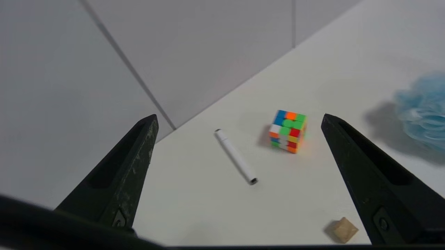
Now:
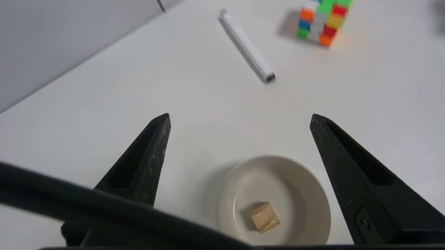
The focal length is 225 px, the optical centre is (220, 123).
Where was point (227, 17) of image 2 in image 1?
[220, 133]
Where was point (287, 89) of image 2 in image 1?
[267, 189]
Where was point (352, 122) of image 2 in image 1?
[318, 215]
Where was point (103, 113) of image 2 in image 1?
hidden
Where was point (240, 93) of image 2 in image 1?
[232, 195]
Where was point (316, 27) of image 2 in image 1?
[282, 141]
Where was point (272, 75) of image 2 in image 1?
[255, 178]
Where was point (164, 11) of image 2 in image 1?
[175, 130]
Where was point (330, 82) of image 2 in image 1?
[299, 181]
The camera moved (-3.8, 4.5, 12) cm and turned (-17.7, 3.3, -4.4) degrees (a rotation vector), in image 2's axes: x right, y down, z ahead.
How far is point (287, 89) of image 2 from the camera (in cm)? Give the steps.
Same point in image 1: (267, 189)
Lens distortion: small
With the camera's turn undone = (267, 189) rotated by (17.7, -3.3, 4.4) degrees = (250, 120)
Disparity in x = 250 - 287 = -37 px
Pixels from centre = 250 - 220 = 30 px
Depth = (focal length * move right - pixels from centre * move ahead) / disparity = (225 * (-3.8) - 30 * 12) / (-37) = (-855 - 360) / (-37) = -1215 / (-37) = 32.8 cm
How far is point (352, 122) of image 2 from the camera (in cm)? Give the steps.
Same point in image 1: (318, 215)
Lens distortion: small
With the camera's turn undone = (318, 215) rotated by (17.7, -3.3, 4.4) degrees = (292, 146)
Disparity in x = 292 - 352 = -60 px
Pixels from centre = 292 - 220 = 72 px
Depth = (focal length * move right - pixels from centre * move ahead) / disparity = (225 * (-3.8) - 72 * 12) / (-60) = (-855 - 864) / (-60) = -1719 / (-60) = 28.6 cm
